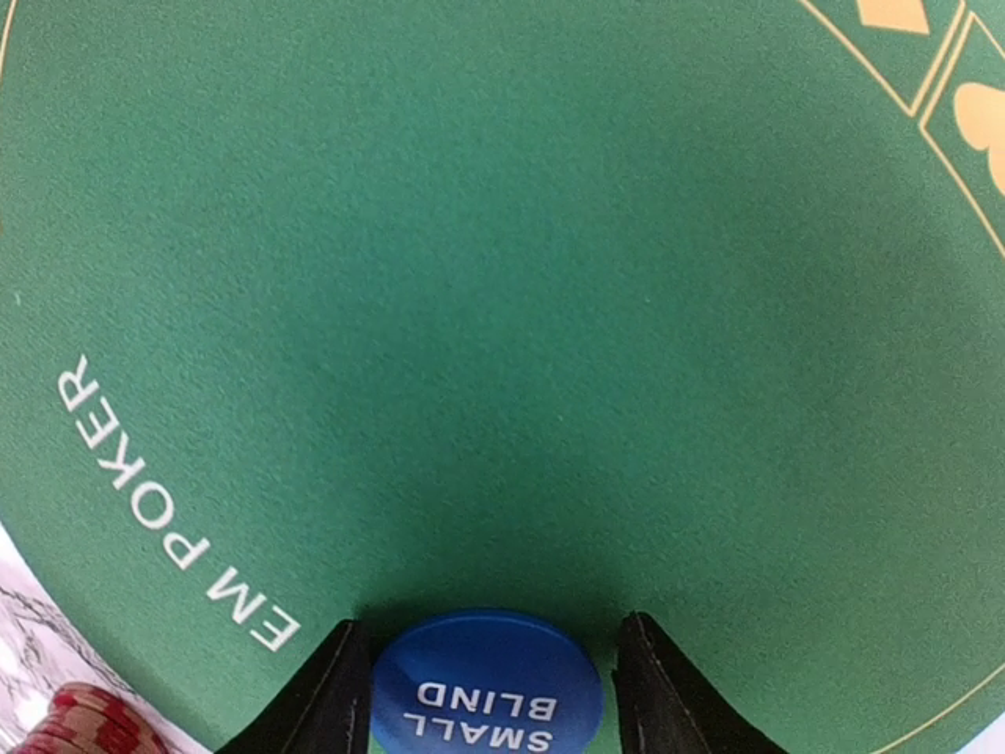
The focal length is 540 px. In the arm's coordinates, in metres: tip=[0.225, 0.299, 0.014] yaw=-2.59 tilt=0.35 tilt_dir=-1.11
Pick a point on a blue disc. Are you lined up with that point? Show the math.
Blue disc: pixel (468, 682)
Going straight down, the gripper lands at: (495, 647)
Offset right in the picture ≈ -0.006 m
Offset up in the picture ≈ -0.004 m
Picture right, in the arm's axes = (cos(yaw), sin(yaw)) = (cos(-2.59), sin(-2.59)) = (-0.852, -0.524)
Picture up, in the arm's axes = (-sin(yaw), cos(yaw)) = (0.524, -0.852)
Move = offset right × picture right + offset up × picture up = -0.006 × (-0.852, -0.524) + (-0.004) × (0.524, -0.852) = (0.003, 0.007) m
Target = tip + move = (0.225, 0.299) + (0.003, 0.007) = (0.228, 0.306) m
Distance to move = √(0.003² + 0.007²) = 0.008 m
Lined up (within 0.02 m)? 0.008 < 0.02, so yes
